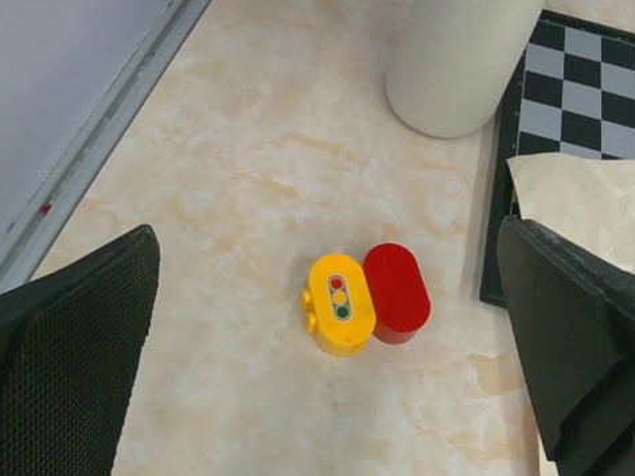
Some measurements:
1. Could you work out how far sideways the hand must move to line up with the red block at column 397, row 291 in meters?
right 0.041
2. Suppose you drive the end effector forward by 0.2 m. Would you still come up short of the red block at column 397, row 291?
no
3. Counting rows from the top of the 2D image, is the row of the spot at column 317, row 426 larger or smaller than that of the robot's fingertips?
larger
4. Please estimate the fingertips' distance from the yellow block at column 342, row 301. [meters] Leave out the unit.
0.246
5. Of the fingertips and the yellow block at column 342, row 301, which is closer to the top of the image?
the fingertips
